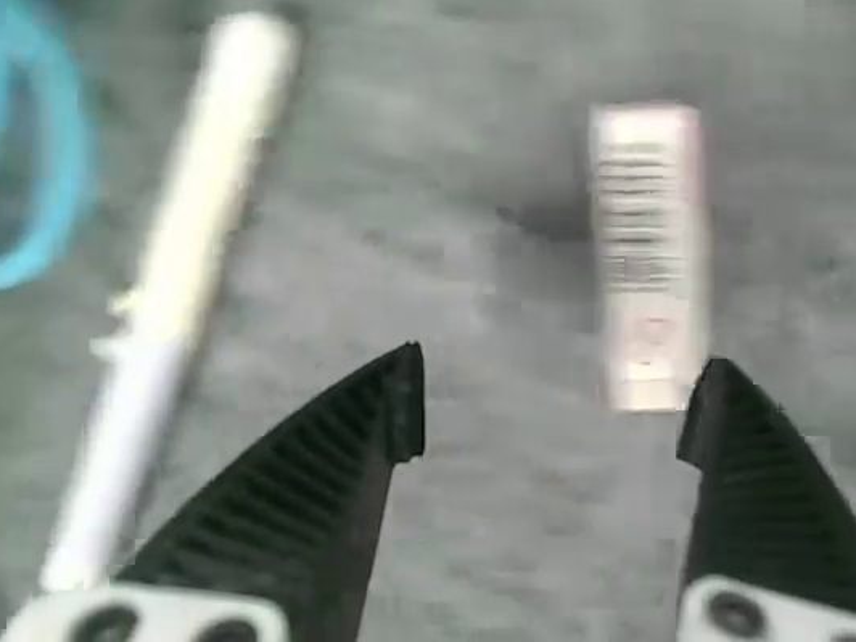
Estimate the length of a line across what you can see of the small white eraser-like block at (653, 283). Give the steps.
Physical size ≈ 5.9 cm
Edges: (642, 105), (662, 412)
Size in the image = sqrt((662 - 642)^2 + (412 - 105)^2) = 308 px
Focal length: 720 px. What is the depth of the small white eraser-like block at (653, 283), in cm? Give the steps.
Depth = focal length * physical size / size in the image = 720 * 5.9 / 308 = 13.8 cm
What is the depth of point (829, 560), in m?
0.083
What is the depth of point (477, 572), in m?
0.173
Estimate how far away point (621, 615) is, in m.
0.175
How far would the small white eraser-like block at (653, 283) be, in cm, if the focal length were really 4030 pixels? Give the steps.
Depth = focal length * physical size / size in the image = 4030 * 5.9 / 308 = 77.2 cm
